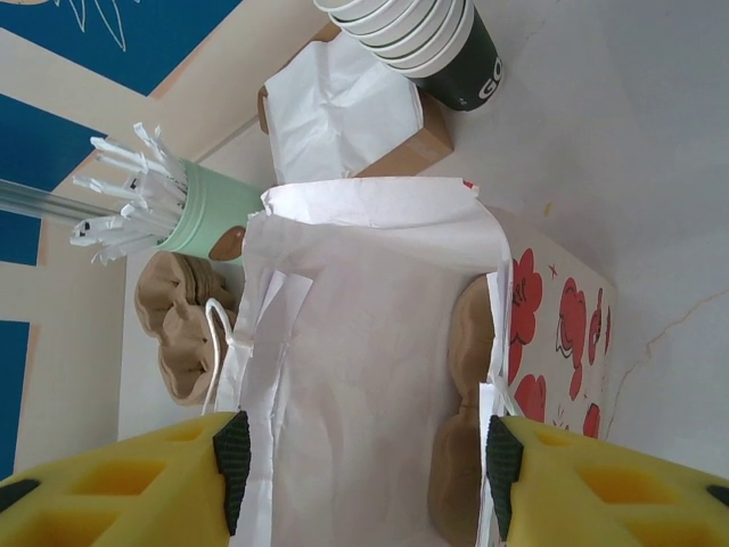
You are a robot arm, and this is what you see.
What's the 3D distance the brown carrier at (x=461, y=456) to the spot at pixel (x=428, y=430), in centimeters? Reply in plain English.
My estimate is 3 cm.
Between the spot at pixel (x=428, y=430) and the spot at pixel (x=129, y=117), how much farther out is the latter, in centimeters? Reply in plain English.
Around 33 cm deeper.
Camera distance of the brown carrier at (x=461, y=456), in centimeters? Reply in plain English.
Maybe 35 cm.
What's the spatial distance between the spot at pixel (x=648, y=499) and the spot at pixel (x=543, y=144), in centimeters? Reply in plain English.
Close to 38 cm.
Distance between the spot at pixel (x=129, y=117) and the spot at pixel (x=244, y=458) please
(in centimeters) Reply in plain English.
approx 74 cm
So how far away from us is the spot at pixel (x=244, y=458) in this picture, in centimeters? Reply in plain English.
Its depth is about 9 cm.
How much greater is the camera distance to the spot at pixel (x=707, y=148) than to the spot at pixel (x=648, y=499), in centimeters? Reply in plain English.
I'd say 25 cm.
